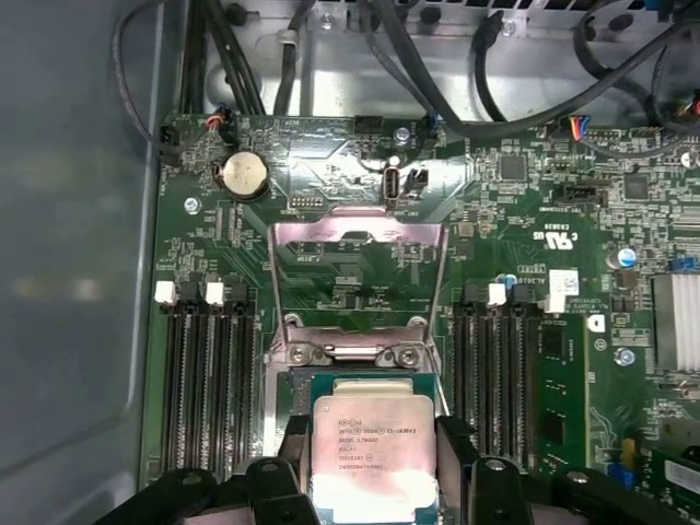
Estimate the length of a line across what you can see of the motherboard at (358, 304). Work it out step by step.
Physical size ≈ 22.5 cm
Edge pixels: (154, 296), (692, 318)
Size in pixels = √((692 − 154)² + (318 − 296)²) = 538 px
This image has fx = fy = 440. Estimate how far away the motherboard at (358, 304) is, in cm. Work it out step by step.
Distance from the camera = focal length × physical size / size in pixels = 440 × 22.5 / 538 = 18.4 cm
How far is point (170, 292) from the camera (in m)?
0.175
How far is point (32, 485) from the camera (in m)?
0.124
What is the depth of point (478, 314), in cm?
18.8
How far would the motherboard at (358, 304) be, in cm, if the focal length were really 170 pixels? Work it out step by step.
Distance from the camera = focal length × physical size / size in pixels = 170 × 22.5 / 538 = 7.1 cm
